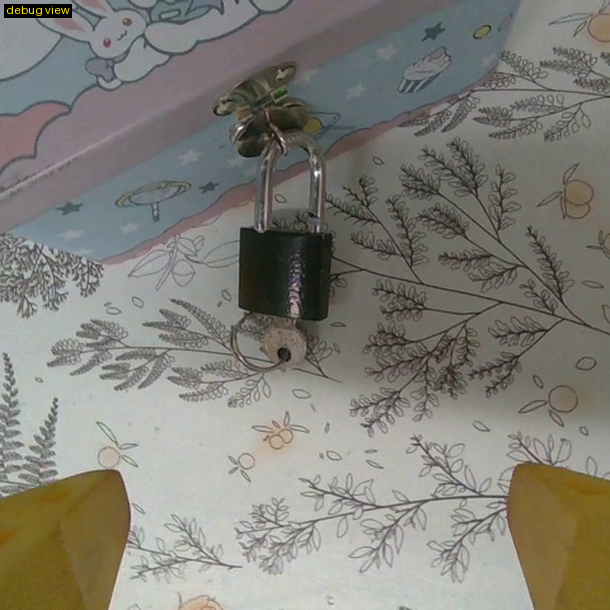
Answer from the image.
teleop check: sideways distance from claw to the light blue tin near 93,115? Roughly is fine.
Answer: The lateral shift required before the jaws line up with the light blue tin near 93,115 is 5 cm to the left.
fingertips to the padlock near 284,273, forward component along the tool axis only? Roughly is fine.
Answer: Measured along the approach axis, the fingertips are short of the padlock near 284,273 by 8 cm.
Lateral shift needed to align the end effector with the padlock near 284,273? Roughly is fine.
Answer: Laterally, the padlock near 284,273 lies away from the gripper tips by 1 cm to the left.
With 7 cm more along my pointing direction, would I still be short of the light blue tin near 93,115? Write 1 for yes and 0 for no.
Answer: 0
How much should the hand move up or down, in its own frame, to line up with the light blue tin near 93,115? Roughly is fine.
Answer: Viewed through the wrist-mounted camera, the light blue tin near 93,115 is displaced vertically from the gripper's boresight by 6 cm up.
